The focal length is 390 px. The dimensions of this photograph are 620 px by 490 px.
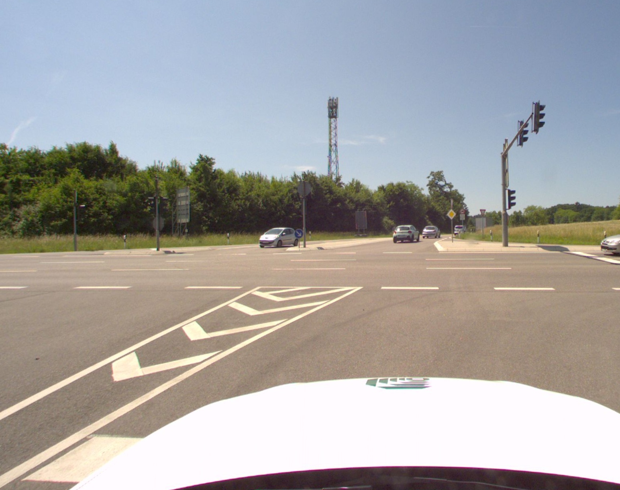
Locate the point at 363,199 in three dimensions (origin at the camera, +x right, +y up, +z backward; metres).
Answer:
(9.84, 7.87, -67.91)

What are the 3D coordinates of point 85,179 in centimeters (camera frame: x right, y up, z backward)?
(-2627, 798, -5410)

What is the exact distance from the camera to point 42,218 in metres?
47.5

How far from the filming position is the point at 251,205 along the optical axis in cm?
5685

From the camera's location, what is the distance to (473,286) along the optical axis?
955 cm

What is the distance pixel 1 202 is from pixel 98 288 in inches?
1799

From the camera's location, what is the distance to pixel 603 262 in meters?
13.5

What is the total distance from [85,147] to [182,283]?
50786 mm

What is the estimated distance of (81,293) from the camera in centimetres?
1151

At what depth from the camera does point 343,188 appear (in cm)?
6861

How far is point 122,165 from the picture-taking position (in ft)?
187

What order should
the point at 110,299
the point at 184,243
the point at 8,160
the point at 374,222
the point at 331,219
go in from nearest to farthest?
1. the point at 110,299
2. the point at 184,243
3. the point at 8,160
4. the point at 331,219
5. the point at 374,222

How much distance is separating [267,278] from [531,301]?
781cm

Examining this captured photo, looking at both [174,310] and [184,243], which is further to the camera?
[184,243]

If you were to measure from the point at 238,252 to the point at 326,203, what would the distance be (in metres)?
36.7

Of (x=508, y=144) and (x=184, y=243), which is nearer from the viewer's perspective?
(x=508, y=144)

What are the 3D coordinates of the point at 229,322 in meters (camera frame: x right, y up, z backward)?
(-1.26, -1.27, -7.04)

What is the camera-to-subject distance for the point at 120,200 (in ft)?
157

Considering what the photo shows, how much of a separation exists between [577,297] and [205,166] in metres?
52.1

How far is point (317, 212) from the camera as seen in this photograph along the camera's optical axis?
2376 inches

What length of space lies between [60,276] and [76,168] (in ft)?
147

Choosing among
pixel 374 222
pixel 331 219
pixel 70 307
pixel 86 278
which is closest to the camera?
pixel 70 307
